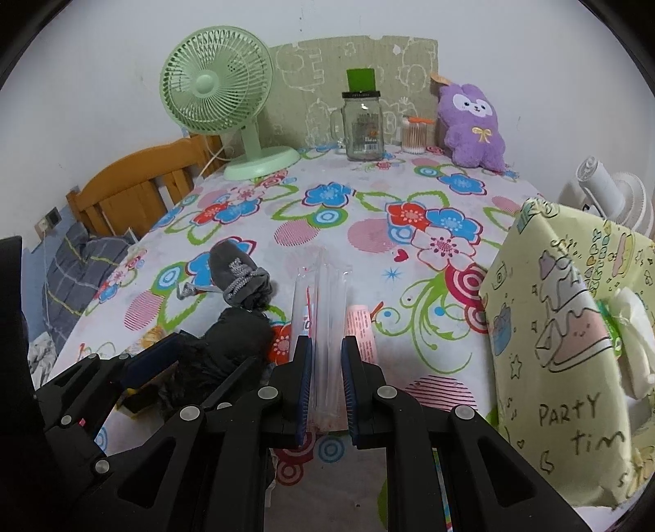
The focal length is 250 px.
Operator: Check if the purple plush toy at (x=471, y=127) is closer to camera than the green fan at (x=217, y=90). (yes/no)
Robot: no
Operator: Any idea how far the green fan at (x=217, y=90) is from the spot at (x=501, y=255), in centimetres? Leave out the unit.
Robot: 43.8
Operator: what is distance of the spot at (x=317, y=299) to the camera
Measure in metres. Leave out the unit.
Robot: 0.149
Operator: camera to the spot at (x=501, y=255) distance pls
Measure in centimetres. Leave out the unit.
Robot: 13.6
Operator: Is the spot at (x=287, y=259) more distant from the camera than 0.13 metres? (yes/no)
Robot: yes
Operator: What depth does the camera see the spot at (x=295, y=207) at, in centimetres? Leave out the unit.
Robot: 32.9
